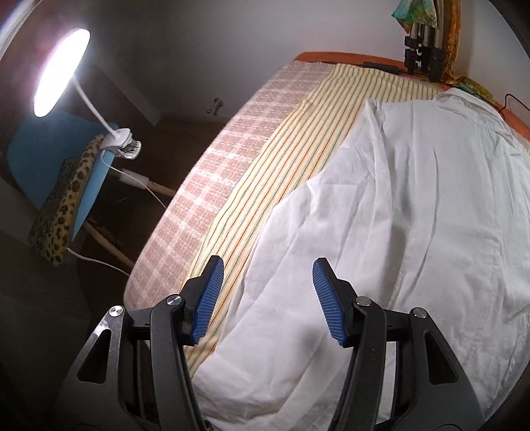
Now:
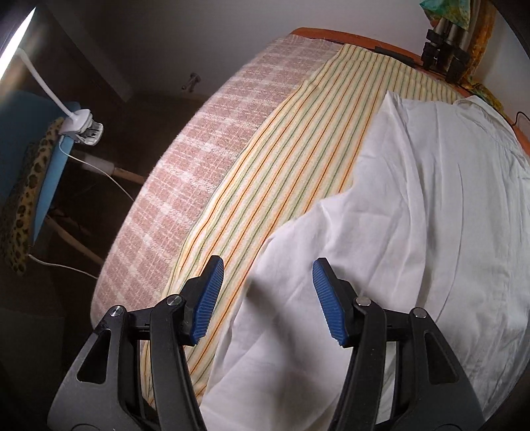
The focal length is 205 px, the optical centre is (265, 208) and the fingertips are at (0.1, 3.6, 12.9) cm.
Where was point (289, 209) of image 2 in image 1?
[288, 192]
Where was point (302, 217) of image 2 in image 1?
[293, 193]
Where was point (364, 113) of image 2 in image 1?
[349, 119]
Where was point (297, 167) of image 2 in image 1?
[295, 164]
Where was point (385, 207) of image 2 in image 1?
[352, 178]
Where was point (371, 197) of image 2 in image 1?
[340, 172]
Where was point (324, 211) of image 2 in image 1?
[309, 186]
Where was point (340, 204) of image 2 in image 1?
[318, 179]
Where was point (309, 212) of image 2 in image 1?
[298, 189]
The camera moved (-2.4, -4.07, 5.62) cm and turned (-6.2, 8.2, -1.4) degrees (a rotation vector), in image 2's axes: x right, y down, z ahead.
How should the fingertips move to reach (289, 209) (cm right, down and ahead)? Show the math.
In image 1: (288, 192)
Lens distortion: small
Without the rotation = (288, 192) rotated by (6.2, -8.2, 1.4) degrees = (259, 170)
Disparity in y = 170 - 209 = -39 px
Pixels from centre = 170 - 208 = -38 px
Depth = (focal length × move down - pixels from centre × move ahead) / disparity = (205 × (-4.07) - (-38) × 5.62) / (-39) = (-834.35 - (-213.56)) / (-39) = -620.79 / (-39) = 15.9 cm
Right of the camera = (x - centre x) × depth / focal length = (289 - 265) × 15.9 / 205 = 1.9 cm
Down from the camera = (y - centre y) × depth / focal length = (209 - 208) × 15.9 / 205 = 0.1 cm
Offset = (right, down, depth) - fingertips = (1.9, 0.1, 15.9) - (0.1, 3.6, 12.9) = (1.8, -3.5, 3.0) cm
Is that point where the fingertips would close? no
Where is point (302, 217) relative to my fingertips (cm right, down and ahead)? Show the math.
In image 1: (293, 193)
Lens distortion: small
Without the rotation = (293, 193) rotated by (6.2, -8.2, 1.4) degrees = (264, 171)
Disparity in y = 171 - 217 = -46 px
Pixels from centre = 171 - 208 = -37 px
Depth = (focal length × move down - pixels from centre × move ahead) / disparity = (205 × (-4.07) - (-37) × 5.62) / (-46) = (-834.35 - (-207.94)) / (-46) = -626.41 / (-46) = 13.6 cm
Right of the camera = (x - centre x) × depth / focal length = (302 - 265) × 13.6 / 205 = 2.5 cm
Down from the camera = (y - centre y) × depth / focal length = (217 - 208) × 13.6 / 205 = 0.6 cm
Offset = (right, down, depth) - fingertips = (2.5, 0.6, 13.6) - (0.1, 3.6, 12.9) = (2.4, -3.0, 0.7) cm
Is that point where the fingertips would close? no
